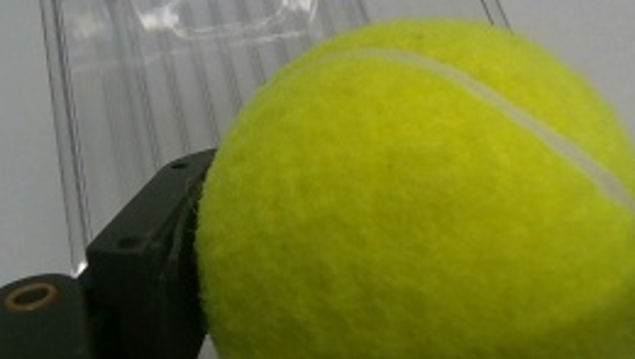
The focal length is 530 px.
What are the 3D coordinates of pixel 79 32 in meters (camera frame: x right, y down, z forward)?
(-0.088, -0.054, 0.201)

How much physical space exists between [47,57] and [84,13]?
0.022 meters

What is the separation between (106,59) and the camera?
0.651 ft

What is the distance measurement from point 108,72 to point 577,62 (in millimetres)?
185

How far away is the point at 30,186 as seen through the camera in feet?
0.596

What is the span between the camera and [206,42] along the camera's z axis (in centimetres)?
20.4

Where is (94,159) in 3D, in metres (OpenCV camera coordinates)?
(-0.076, -0.007, 0.185)

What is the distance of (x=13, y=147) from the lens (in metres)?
0.186

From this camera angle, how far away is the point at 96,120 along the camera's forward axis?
19.0 cm

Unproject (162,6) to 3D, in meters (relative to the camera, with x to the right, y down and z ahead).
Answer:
(-0.059, -0.067, 0.208)

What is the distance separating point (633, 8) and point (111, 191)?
0.229 meters

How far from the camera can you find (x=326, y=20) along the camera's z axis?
21.0 centimetres

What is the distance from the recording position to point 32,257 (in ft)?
0.572

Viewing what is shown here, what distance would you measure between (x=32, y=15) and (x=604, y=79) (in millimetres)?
225

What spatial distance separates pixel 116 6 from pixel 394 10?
0.356 feet

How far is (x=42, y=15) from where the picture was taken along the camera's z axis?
0.665 feet

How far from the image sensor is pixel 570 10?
0.729 feet
